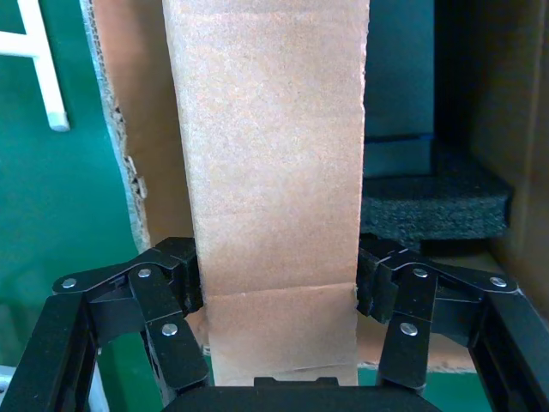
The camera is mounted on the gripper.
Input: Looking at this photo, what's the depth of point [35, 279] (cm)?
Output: 144.9
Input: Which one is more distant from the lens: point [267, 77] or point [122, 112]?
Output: point [122, 112]
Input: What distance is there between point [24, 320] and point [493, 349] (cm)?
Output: 194.8
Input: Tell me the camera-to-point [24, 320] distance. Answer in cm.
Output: 157.8
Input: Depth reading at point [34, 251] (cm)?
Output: 138.5
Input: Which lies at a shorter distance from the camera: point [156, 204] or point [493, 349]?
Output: point [493, 349]
